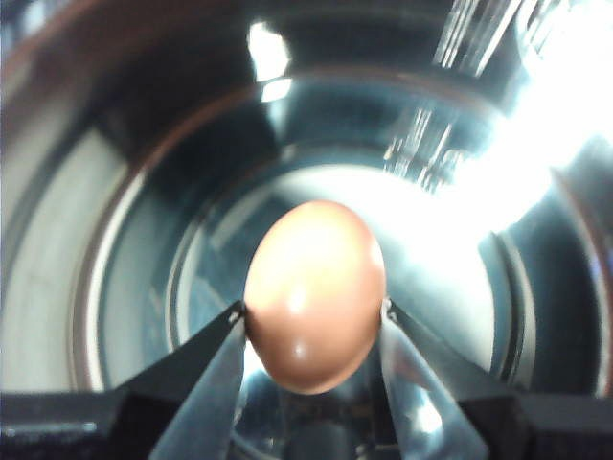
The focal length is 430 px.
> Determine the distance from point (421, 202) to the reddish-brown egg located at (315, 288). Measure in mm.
92 millimetres
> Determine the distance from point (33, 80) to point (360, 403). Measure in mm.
151 millimetres
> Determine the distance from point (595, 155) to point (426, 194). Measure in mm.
64 millimetres
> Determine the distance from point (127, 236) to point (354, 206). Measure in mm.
95 millimetres
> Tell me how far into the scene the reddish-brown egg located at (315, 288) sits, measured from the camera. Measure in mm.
113 millimetres
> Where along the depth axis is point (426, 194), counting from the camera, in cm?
18.7 centimetres
